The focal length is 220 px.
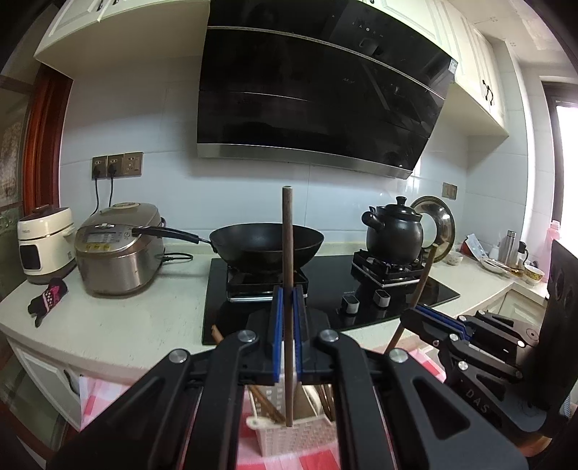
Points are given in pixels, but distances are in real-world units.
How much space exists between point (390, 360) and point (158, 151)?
0.914 m

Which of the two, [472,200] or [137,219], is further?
[472,200]

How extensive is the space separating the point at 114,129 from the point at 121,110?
8.3cm

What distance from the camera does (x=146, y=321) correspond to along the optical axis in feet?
1.339

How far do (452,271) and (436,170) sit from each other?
2.063 feet

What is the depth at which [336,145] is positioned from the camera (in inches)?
29.23

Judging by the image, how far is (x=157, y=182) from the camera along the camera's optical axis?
73.5cm

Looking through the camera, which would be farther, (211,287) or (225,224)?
(225,224)

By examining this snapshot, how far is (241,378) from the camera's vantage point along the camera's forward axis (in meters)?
0.066

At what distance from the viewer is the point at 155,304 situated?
1.556 ft

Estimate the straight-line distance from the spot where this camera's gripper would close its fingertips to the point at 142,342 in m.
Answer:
0.401

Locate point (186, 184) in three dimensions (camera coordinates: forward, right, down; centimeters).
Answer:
(77.1, -38.9, -20.2)

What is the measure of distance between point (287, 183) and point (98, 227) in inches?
27.35

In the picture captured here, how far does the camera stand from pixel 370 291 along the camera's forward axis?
0.630 meters

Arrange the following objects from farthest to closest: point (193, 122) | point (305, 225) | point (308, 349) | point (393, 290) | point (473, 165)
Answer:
point (473, 165), point (305, 225), point (193, 122), point (393, 290), point (308, 349)

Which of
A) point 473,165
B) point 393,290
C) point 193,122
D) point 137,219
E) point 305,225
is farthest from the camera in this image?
point 473,165

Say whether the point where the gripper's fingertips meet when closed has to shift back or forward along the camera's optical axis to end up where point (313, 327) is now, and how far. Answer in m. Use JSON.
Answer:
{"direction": "back", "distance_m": 0.044}

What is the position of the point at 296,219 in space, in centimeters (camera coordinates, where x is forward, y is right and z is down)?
(92.9, 3.2, -7.8)

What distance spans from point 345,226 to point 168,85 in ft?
3.244

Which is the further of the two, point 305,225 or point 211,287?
point 305,225

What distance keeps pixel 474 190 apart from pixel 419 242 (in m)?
1.025

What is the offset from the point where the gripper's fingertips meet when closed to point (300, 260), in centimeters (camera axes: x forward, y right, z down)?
(40.7, 2.9, 1.9)

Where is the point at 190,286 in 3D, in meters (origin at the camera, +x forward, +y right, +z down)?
(0.590, -0.283, 0.139)

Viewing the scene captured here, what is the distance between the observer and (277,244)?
27.99 inches

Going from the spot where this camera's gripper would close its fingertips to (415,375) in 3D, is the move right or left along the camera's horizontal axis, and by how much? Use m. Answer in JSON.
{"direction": "right", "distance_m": 0.042}

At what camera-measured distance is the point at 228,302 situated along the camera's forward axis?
526mm

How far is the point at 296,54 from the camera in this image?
0.487m
